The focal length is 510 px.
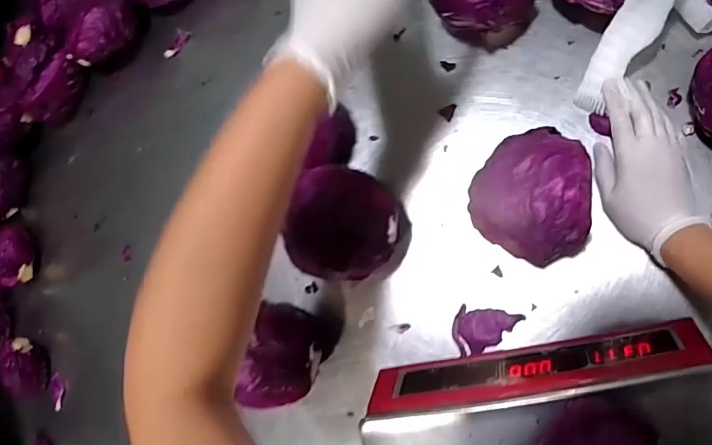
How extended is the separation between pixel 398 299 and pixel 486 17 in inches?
10.97

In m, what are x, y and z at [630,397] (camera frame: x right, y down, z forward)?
(0.190, 0.124, 0.303)

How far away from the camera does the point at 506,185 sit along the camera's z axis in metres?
0.371

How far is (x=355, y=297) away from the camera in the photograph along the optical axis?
0.503 metres

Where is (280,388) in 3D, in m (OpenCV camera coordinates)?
(-0.072, 0.140, 0.426)

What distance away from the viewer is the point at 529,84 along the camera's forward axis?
0.466m

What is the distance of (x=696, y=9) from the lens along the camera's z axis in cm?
39.1

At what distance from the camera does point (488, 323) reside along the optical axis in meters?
0.447

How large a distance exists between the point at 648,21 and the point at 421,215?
0.286 meters

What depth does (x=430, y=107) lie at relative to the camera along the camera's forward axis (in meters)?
0.494

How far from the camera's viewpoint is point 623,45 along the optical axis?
39.7cm

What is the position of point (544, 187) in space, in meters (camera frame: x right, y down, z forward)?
(0.138, -0.028, 0.354)

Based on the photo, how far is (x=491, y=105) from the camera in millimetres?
476

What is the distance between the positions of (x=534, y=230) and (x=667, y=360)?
0.149 m

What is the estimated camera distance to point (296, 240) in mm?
436

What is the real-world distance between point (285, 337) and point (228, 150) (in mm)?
224
